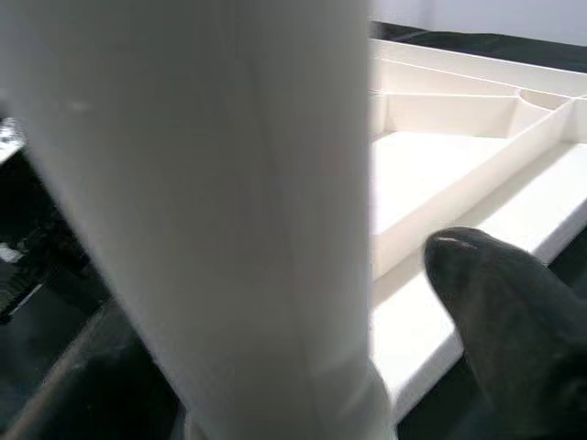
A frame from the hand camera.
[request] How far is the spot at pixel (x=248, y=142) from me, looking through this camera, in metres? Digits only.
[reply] 0.04
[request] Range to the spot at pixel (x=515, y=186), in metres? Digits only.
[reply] 0.24
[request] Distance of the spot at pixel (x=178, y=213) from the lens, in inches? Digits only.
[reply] 2
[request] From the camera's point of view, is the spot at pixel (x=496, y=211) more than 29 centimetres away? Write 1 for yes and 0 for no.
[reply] 0
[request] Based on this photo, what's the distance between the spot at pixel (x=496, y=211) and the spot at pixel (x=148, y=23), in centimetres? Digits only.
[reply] 23
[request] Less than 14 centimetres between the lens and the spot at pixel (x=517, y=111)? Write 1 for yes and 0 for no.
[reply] 0
